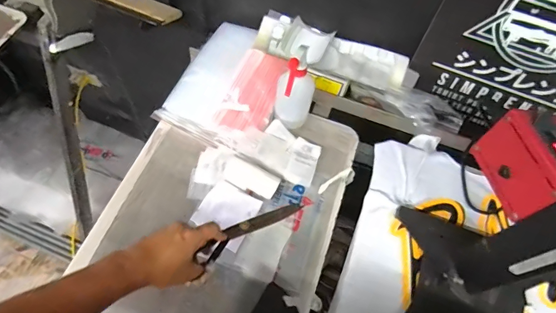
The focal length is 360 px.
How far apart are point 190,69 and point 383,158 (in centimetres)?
46.1

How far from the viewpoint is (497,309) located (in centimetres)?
60.6

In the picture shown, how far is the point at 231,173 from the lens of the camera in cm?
71.1

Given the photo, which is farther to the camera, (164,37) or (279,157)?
(164,37)

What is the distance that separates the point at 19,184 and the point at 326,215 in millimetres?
1428

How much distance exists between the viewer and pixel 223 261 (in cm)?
63.9

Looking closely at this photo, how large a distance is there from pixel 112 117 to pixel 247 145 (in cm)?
109.2

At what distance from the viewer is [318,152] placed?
0.756m

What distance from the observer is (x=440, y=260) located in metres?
0.647

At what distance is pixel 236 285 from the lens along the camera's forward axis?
2.048 feet

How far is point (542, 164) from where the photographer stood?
0.432 meters

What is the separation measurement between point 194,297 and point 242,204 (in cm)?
17.9

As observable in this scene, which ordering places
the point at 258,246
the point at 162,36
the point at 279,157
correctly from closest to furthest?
the point at 258,246 → the point at 279,157 → the point at 162,36

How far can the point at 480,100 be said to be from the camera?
769mm

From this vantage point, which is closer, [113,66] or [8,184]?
[113,66]

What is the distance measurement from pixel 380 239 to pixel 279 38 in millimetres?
481

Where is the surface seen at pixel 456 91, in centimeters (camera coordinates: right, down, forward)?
(38.3, -13.9, 78.3)

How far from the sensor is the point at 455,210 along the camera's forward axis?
0.721 meters

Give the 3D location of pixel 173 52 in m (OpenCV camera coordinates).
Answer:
(-0.393, -0.391, 1.376)

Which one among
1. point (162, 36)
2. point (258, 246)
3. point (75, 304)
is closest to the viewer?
point (75, 304)

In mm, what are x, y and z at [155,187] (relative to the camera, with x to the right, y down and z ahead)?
(-239, 60, 714)

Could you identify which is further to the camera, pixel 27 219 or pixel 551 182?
pixel 27 219

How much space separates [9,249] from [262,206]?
50.10 inches
